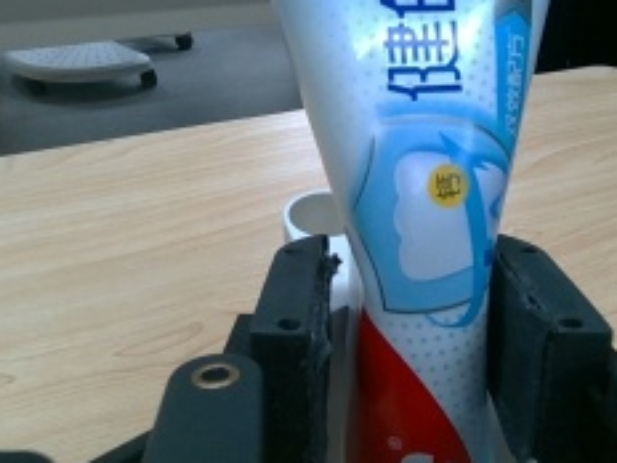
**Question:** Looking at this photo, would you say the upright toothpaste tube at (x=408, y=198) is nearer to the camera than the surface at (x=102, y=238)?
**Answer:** Yes.

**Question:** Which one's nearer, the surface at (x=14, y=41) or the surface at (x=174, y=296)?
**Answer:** The surface at (x=174, y=296).

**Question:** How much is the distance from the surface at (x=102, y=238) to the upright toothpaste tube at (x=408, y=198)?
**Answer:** 0.249m.

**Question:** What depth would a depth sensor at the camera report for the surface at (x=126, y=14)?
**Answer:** 1.348m.

